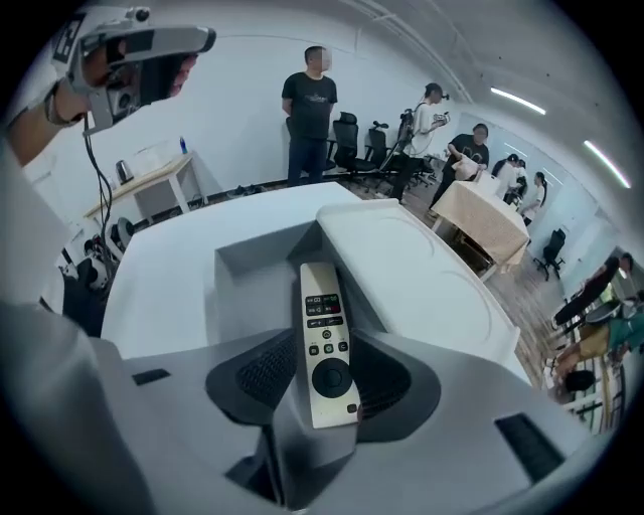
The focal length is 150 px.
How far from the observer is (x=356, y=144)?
2.127 metres

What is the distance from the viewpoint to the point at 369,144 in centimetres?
238.1

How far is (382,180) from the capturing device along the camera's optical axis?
273.7cm

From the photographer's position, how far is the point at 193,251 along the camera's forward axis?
0.220 metres

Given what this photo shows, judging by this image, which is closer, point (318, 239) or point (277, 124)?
point (318, 239)

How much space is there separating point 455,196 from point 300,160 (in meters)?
1.515

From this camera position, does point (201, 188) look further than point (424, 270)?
Yes

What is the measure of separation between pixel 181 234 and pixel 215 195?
88.74 inches

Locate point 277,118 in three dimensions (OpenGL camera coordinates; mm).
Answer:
(-573, 1839, -1544)

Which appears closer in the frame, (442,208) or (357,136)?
(442,208)

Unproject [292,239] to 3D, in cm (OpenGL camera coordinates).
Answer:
(-3.7, 2.3, -19.4)

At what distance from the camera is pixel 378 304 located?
0.374ft

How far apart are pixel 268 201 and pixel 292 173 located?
4.552ft

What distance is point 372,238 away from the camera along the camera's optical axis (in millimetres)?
164

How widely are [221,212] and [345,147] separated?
2182mm

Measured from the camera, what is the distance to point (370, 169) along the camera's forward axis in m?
2.013

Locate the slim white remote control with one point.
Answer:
(324, 337)

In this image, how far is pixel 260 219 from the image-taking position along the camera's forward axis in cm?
28.7
